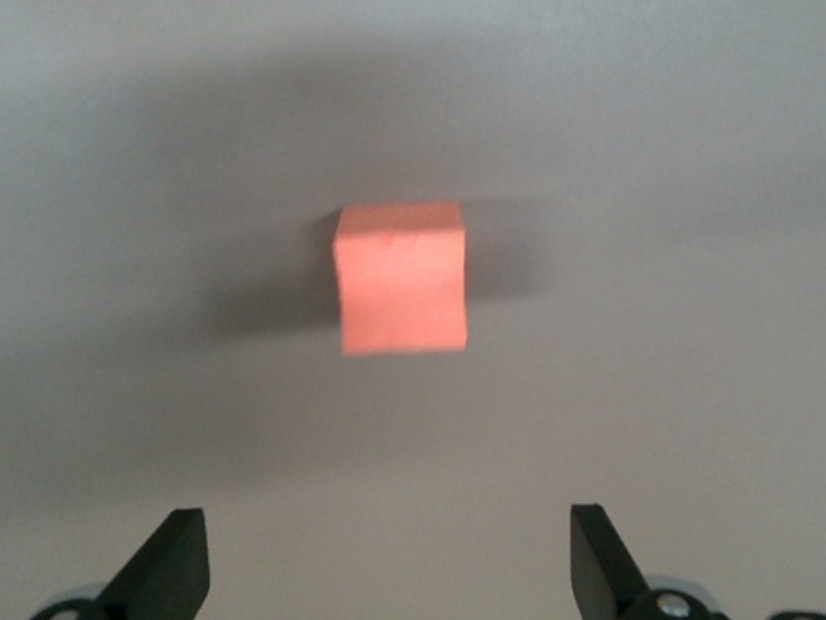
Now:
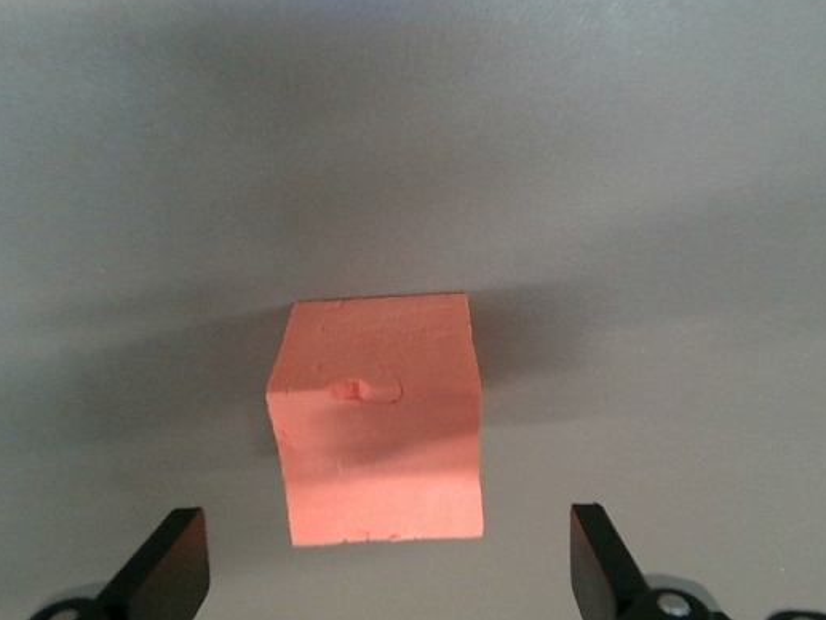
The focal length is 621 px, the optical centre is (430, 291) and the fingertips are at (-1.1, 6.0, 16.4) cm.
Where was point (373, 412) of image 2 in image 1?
[399, 254]
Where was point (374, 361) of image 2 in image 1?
[400, 225]
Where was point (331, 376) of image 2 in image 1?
[375, 230]
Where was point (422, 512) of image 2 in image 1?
[428, 325]
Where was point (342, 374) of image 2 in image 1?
[382, 229]
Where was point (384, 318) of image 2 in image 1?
[406, 211]
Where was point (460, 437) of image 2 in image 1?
[453, 271]
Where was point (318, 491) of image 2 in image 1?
[363, 308]
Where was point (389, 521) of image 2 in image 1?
[406, 332]
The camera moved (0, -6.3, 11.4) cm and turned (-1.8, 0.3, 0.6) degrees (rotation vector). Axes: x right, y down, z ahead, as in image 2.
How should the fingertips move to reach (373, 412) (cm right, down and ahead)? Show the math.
In image 1: (399, 254)
Lens distortion: small
Without the rotation = (399, 254) rotated by (1.8, -0.3, -0.6) degrees = (395, 235)
Shift in y = 235 - 412 = -177 px
Pixels from centre = 235 - 291 = -56 px
Depth = (focal length * move down - pixels from centre * move ahead) / shift = (621 * (-6.3) - (-56) * 11.4) / (-177) = (-3912.3 - (-638.4)) / (-177) = -3273.9 / (-177) = 18.5 cm
Right of the camera = (x - centre x) * depth / focal length = (373 - 430) * 18.5 / 621 = -1.7 cm
Down from the camera = (y - centre y) * depth / focal length = (412 - 291) * 18.5 / 621 = 3.6 cm
From the fingertips = (right, down, depth) - fingertips = (-1.7, 3.6, 18.5) - (-1.1, 6.0, 16.4) = (-0.6, -2.4, 2.1) cm
Between the fingers? no
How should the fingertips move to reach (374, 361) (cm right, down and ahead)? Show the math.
In image 1: (400, 225)
Lens distortion: small
Without the rotation = (400, 225) rotated by (1.8, -0.3, -0.6) degrees = (396, 206)
Shift in y = 206 - 361 = -155 px
Pixels from centre = 206 - 291 = -85 px
Depth = (focal length * move down - pixels from centre * move ahead) / shift = (621 * (-6.3) - (-85) * 11.4) / (-155) = (-3912.3 - (-969)) / (-155) = -2943.3 / (-155) = 19.0 cm
Right of the camera = (x - centre x) * depth / focal length = (374 - 430) * 19.0 / 621 = -1.7 cm
Down from the camera = (y - centre y) * depth / focal length = (361 - 291) * 19.0 / 621 = 2.1 cm
From the fingertips = (right, down, depth) - fingertips = (-1.7, 2.1, 19.0) - (-1.1, 6.0, 16.4) = (-0.6, -3.9, 2.6) cm
Between the fingers? no
